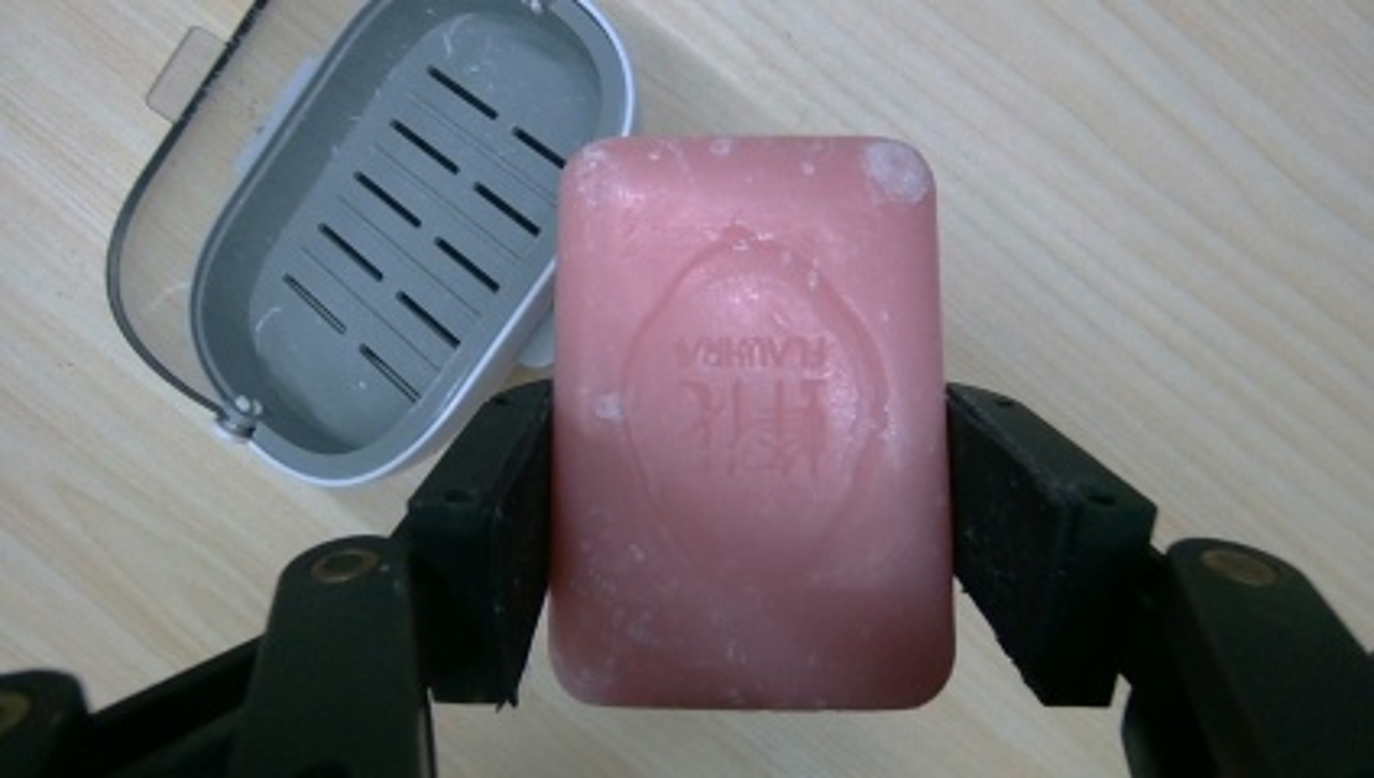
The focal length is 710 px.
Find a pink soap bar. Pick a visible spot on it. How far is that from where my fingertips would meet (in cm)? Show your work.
Where the fingertips would meet: pixel (741, 429), depth ≈ 11.2 cm
Pink soap bar: pixel (750, 468), depth ≈ 8.7 cm
Ahead = object depth − fingertip depth = 8.7 − 11.2 = -2.5 cm
Right of the fingertips ≈ -0.1 cm
Down from the fingertips ≈ 0.3 cm
Straight-line distance = √(ahead² + right² + down²) = √((-2.5)² + (-0.1)² + 0.3²) = 2.5 cm
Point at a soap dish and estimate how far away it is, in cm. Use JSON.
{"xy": [332, 247], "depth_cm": 18.1}
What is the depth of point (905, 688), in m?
0.09
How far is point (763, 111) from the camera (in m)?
0.20
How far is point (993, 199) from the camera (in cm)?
20.5
